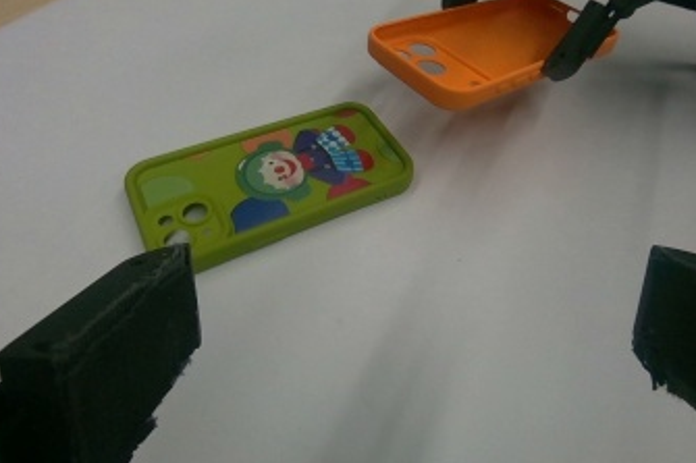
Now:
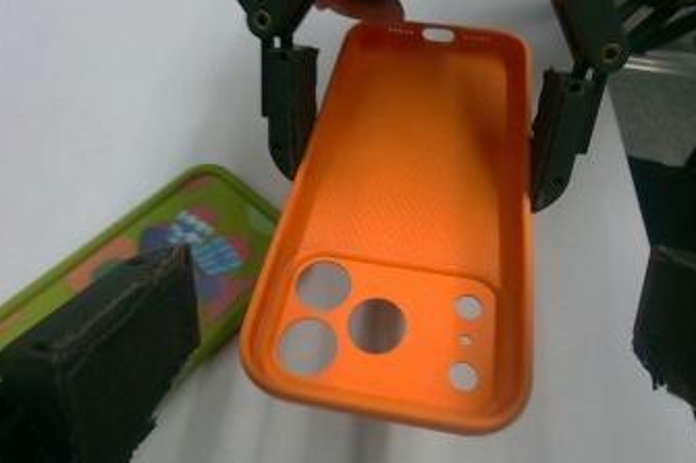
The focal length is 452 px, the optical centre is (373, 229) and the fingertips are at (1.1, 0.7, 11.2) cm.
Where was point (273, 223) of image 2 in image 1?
[393, 151]
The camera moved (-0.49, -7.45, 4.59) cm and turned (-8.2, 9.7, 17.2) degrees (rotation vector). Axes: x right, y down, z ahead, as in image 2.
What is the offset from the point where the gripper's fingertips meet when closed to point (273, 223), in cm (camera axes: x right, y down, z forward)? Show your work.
Match in image 1: (393, 151)
Lens distortion: small
With the camera's turn undone = (393, 151) rotated by (8.2, -9.7, -17.2) degrees = (281, 91)
Disparity in y = 91 - 223 = -132 px
Pixels from centre = 91 - 229 = -138 px
Depth = (focal length * move down - pixels from centre * move ahead) / disparity = (452 * (-7.45) - (-138) * 4.59) / (-132) = (-3367.4 - (-633.42)) / (-132) = -2733.98 / (-132) = 20.7 cm
Right of the camera = (x - centre x) * depth / focal length = (273 - 373) * 20.7 / 452 = -4.6 cm
Down from the camera = (y - centre y) * depth / focal length = (223 - 229) * 20.7 / 452 = -0.3 cm
From the fingertips = (right, down, depth) - fingertips = (-4.6, -0.3, 20.7) - (1.1, 0.7, 11.2) = (-5.7, -1.0, 9.5) cm
Between the fingers? no
